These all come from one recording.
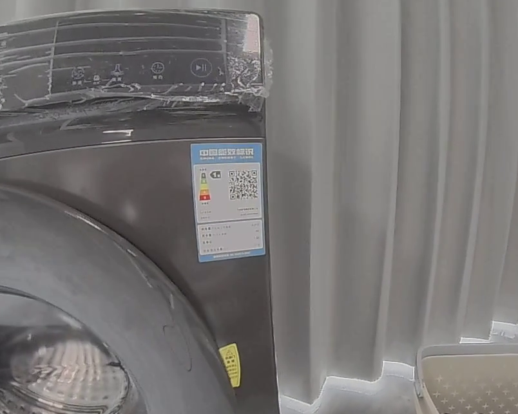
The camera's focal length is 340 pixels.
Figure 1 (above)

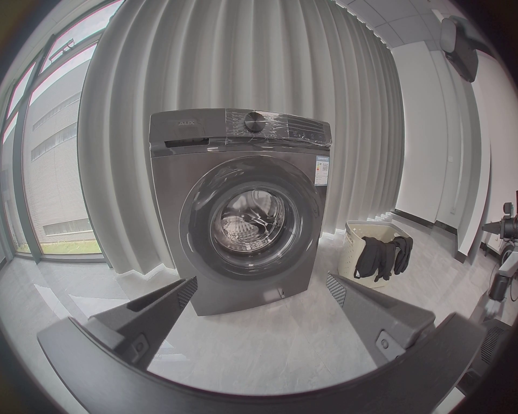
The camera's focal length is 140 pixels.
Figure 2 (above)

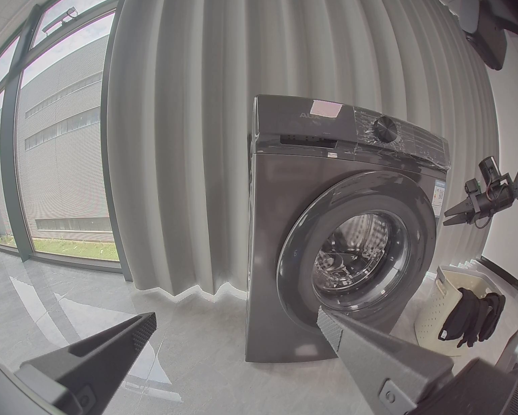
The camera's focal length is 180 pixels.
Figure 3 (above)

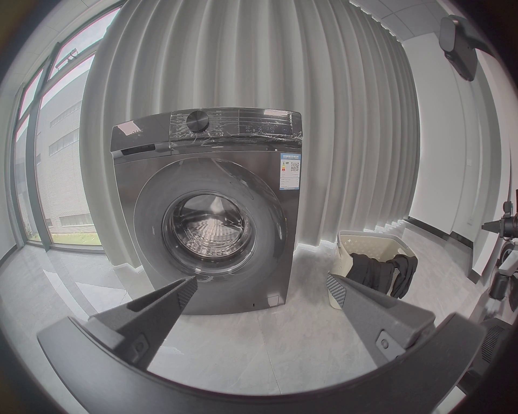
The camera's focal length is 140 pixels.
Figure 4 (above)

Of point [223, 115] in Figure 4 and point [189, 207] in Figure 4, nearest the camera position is point [223, 115] in Figure 4.
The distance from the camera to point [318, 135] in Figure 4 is 0.854 meters.
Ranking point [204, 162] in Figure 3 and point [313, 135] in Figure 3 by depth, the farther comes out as point [204, 162] in Figure 3.
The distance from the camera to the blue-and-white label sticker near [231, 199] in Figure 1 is 0.321 meters.
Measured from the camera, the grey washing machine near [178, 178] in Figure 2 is 0.352 meters away.
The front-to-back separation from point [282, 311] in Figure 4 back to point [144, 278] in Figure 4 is 0.124 meters.
